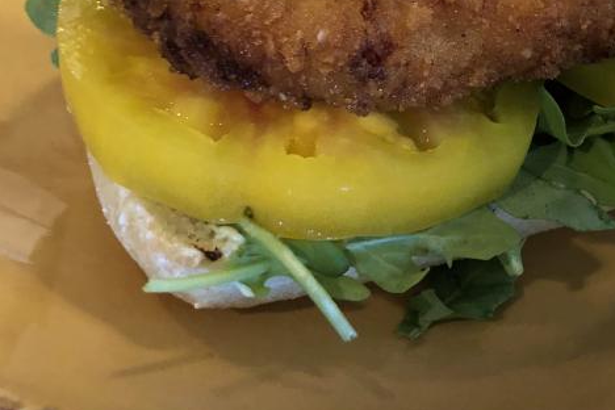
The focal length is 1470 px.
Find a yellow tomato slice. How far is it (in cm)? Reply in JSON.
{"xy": [279, 141], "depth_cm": 23.2}
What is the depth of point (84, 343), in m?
0.22
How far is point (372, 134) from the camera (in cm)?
23.5
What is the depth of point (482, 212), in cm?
24.5
